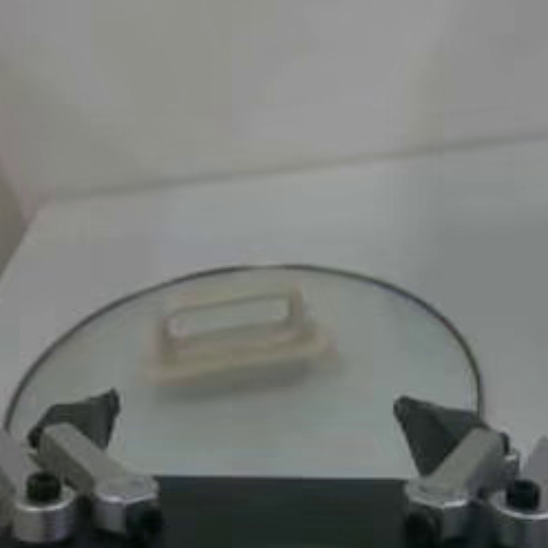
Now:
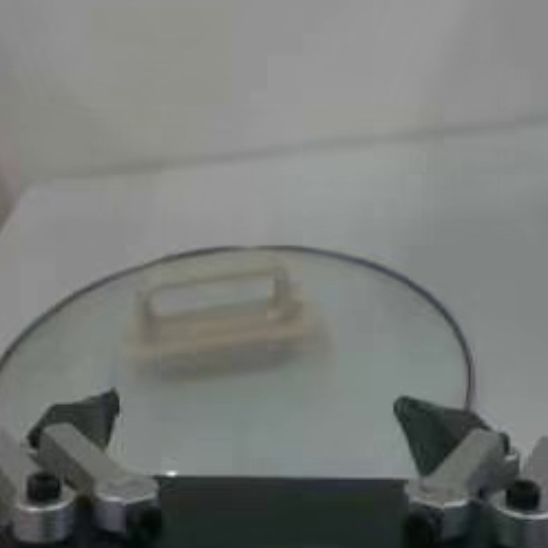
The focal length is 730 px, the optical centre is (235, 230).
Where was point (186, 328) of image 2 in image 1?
[203, 350]
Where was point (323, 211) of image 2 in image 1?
[333, 228]
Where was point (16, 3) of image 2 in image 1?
[29, 28]
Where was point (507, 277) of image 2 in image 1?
[515, 294]
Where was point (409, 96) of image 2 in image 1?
[415, 112]
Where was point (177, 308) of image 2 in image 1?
[195, 329]
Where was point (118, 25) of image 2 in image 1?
[128, 48]
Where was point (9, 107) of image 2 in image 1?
[23, 129]
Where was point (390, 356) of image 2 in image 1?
[402, 375]
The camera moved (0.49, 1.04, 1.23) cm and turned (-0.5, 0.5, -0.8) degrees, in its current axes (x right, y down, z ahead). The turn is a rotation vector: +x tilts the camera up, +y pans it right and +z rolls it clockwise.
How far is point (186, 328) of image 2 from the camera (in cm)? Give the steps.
Match in image 1: (203, 350)
Lens distortion: small
With the camera's turn undone = (203, 350) rotated by (0.5, -0.5, 0.8) degrees = (195, 343)
Parallax in y = 343 - 328 = 15 px
Pixels from centre = 343 - 230 = 113 px
Depth = (focal length · move down - pixels from centre · move ahead) / parallax = (730 · 1.04 - 113 · 1.23) / 15 = (759.2 - 138.99) / 15 = 620.21 / 15 = 41.3 cm
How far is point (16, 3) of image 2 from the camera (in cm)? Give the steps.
Match in image 1: (29, 28)
Lens distortion: small
With the camera's turn undone = (29, 28) rotated by (0.5, -0.5, 0.8) degrees = (24, 18)
Parallax in y = 18 - 3 = 15 px
Pixels from centre = 18 - 230 = -212 px
Depth = (focal length · move down - pixels from centre · move ahead) / parallax = (730 · 1.04 - (-212) · 1.23) / 15 = (759.2 - (-260.76)) / 15 = 1019.96 / 15 = 68.0 cm
